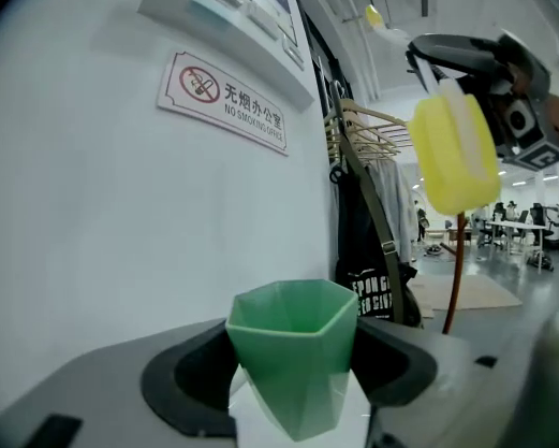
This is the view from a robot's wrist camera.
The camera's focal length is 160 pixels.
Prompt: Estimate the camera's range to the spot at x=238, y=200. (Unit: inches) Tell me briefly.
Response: Its depth is about 9.0 inches.

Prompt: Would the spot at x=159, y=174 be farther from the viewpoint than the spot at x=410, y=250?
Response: No.

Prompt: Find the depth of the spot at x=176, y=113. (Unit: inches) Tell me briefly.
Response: I'd estimate 6.2 inches.

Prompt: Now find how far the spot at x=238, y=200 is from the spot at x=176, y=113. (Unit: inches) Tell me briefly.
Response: Straight line: 5.4 inches.

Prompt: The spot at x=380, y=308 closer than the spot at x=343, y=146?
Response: Yes.

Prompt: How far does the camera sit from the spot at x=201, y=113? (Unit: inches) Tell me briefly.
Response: Roughly 7.2 inches from the viewpoint.

